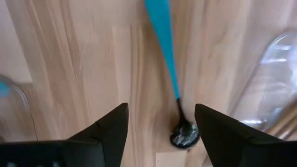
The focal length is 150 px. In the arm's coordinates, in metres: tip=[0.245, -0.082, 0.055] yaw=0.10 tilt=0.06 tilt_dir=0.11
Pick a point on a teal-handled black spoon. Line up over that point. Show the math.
Teal-handled black spoon: at (163, 42)
Where the gripper would land: (157, 79)
Offset right in the image ≈ 0.005 m
Offset up in the image ≈ 0.041 m
Image right, in the arm's axes = (cos(yaw), sin(yaw)) = (cos(0.10), sin(0.10)) = (0.995, 0.100)
Image up, in the arm's axes = (-sin(yaw), cos(yaw)) = (-0.100, 0.995)
Move = offset right · image right + offset up · image up = 0.005 · (0.995, 0.100) + 0.041 · (-0.100, 0.995) = (0.001, 0.041) m
Goal = tip + move = (0.245, -0.082) + (0.001, 0.041) = (0.246, -0.041) m
Length of the move = √(0.001² + 0.041²) = 0.041 m
Lined up to begin with (within 0.02 m)? 0.041 ≥ 0.02, so no
